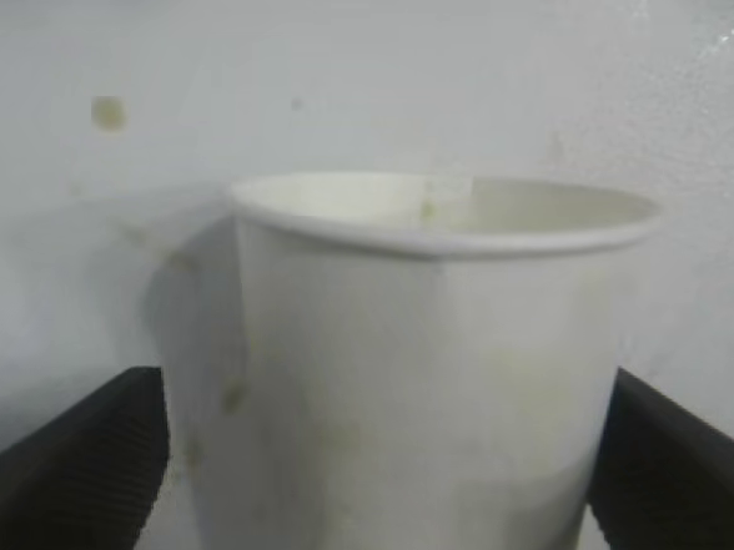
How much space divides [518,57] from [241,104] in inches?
2.34

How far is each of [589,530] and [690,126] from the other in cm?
9.5

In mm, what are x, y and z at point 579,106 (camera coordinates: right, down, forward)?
(46, -37, 138)

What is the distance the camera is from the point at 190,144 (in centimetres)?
13.3

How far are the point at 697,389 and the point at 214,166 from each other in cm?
11.9

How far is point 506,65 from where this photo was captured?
0.445 ft

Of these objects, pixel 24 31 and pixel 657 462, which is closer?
pixel 657 462

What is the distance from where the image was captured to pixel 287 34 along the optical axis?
132mm

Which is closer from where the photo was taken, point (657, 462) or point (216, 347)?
point (657, 462)

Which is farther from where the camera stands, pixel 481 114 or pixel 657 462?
pixel 481 114

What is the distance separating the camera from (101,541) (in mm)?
98

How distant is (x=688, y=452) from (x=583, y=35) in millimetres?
90

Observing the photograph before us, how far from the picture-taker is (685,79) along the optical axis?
0.139 m

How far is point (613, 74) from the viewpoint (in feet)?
0.451

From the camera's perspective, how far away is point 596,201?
5.49 inches

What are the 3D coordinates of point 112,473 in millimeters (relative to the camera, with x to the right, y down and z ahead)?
(-39, 30, 101)

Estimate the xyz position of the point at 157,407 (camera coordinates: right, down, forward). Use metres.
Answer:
(-0.038, 0.024, 0.118)

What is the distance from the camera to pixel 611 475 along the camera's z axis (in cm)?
10.9

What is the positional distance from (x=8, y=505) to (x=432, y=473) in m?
0.053

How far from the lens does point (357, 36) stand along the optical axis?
13.3 centimetres
